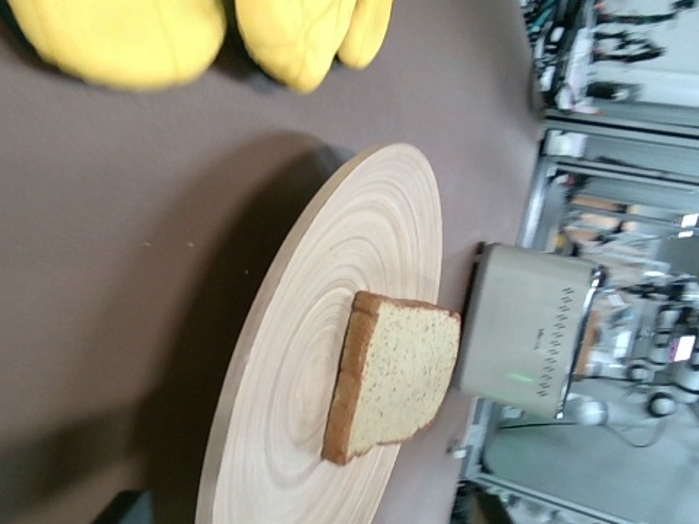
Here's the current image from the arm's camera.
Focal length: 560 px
Compare the depth of point [134, 395] and the bread located at [395, 375]; which is closer to the camera?
a: point [134, 395]
b: the bread located at [395, 375]
a

Is point [84, 523] farther from the camera than point [222, 293]?
a: Yes
b: No
b

Check whether point [290, 157] lies at a greater depth than point [21, 32].
a: Yes
b: No
a

How much distance separates the camera from point [186, 388]?
a: 243 mm
b: 124 mm
a

Distance of point [219, 111] from the lens?
a: 110 mm
b: 225 mm
c: 461 mm
d: 945 mm
b

